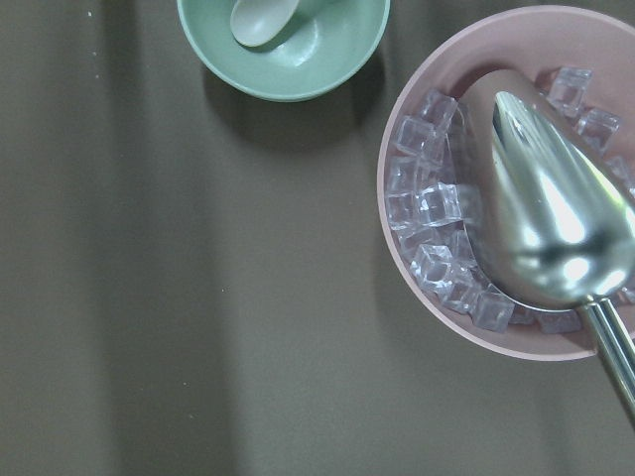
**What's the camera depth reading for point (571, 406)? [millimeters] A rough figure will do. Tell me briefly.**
The depth is 354 mm.

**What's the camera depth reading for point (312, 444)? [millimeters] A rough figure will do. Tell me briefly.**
The depth is 347 mm.

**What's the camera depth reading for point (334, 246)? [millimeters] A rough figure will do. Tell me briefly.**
The depth is 347 mm.

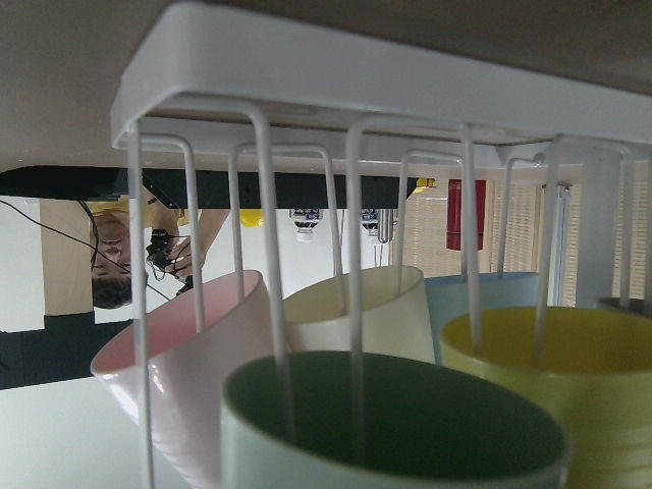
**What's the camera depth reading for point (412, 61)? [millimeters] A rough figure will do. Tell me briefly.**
The depth is 100 mm.

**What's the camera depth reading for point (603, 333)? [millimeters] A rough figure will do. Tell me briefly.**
The depth is 167 mm.

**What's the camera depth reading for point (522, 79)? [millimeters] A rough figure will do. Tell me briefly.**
The depth is 116 mm.

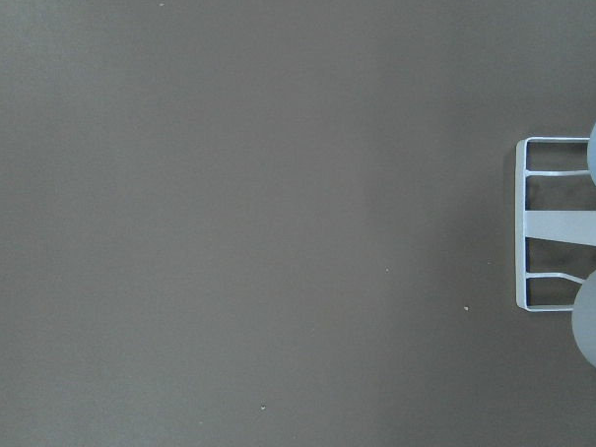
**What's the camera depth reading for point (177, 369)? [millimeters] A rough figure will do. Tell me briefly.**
The depth is 364 mm.

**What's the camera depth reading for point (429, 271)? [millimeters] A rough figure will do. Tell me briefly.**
The depth is 359 mm.

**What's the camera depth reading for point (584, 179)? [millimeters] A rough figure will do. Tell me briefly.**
The depth is 356 mm.

